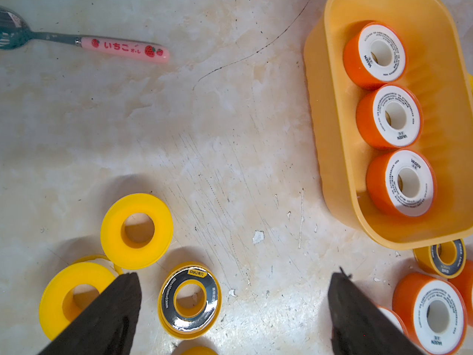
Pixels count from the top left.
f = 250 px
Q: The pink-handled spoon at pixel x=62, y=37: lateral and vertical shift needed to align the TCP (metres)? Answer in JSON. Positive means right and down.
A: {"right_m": -0.155, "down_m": -0.069}
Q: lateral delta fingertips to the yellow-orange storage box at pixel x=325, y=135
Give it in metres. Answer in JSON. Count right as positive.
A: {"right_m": 0.098}
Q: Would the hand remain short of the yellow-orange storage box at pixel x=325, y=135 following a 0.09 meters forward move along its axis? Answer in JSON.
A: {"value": true}
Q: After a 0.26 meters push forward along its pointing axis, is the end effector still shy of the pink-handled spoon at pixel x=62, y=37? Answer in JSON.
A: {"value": false}
